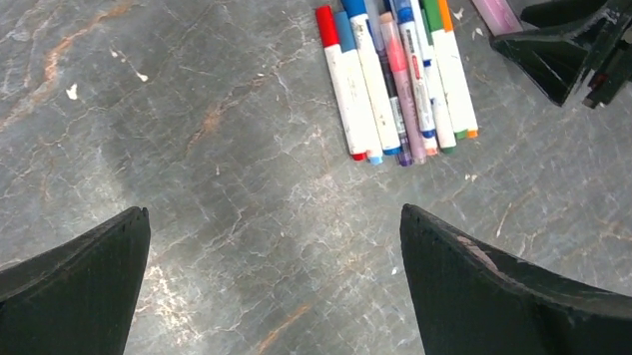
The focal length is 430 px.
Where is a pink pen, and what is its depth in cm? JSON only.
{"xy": [396, 55], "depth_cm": 33.6}
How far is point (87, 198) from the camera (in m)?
0.300
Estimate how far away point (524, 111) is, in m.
0.394
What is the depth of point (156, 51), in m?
0.305
